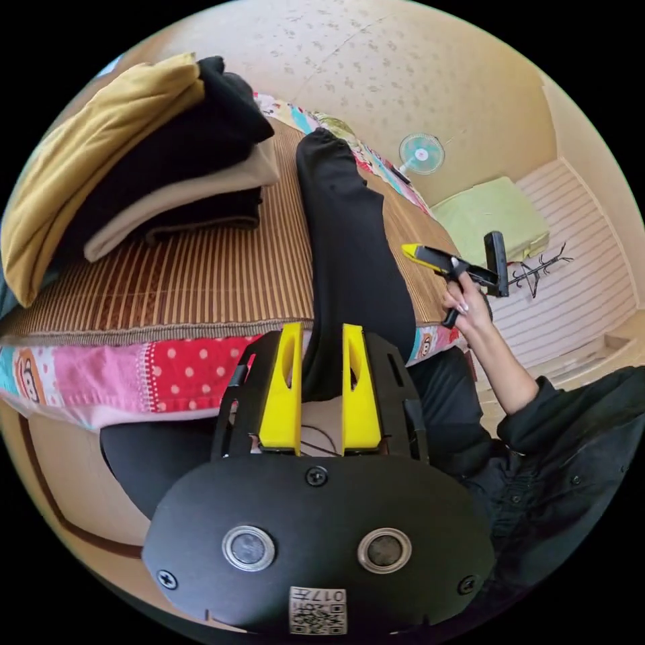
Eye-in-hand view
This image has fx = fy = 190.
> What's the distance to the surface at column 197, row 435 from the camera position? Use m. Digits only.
0.175
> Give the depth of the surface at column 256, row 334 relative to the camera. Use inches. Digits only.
8.4
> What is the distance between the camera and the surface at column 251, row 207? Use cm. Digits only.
23.0
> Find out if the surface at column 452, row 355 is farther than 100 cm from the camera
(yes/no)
No
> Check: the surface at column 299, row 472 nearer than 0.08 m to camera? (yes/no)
Yes
